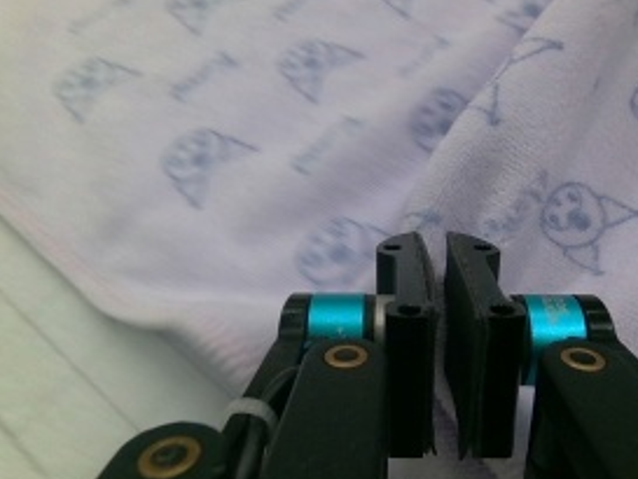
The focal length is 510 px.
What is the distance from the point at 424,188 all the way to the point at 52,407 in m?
0.107

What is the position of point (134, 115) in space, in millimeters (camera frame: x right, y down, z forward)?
(-62, -42, 182)

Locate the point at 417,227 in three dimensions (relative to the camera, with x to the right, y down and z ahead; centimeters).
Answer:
(2.4, -0.3, 11.9)

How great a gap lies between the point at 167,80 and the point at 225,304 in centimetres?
9.6

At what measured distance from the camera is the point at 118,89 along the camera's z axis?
0.625 feet

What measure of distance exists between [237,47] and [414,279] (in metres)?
0.138

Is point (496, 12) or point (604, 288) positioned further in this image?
point (496, 12)

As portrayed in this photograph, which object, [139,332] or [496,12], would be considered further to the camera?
[496,12]

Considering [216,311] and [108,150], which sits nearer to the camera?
[216,311]

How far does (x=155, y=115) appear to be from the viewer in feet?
0.592

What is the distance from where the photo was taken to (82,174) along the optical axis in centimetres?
17.2

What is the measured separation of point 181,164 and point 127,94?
0.042 metres

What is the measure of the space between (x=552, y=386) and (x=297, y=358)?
0.125 ft

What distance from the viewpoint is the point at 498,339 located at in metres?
0.075

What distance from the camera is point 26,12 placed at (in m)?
0.223

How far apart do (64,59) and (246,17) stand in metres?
0.069

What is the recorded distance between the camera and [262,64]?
0.186 m

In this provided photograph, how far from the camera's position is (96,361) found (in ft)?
0.455

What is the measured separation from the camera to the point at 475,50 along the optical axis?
17.4 centimetres

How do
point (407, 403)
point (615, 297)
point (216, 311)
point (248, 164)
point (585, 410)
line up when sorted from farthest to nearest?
point (248, 164)
point (216, 311)
point (615, 297)
point (407, 403)
point (585, 410)

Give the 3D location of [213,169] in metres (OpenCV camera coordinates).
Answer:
(-0.032, -0.022, 0.163)

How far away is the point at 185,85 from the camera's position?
7.33 inches

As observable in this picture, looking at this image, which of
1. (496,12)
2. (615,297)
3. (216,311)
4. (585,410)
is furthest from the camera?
(496,12)
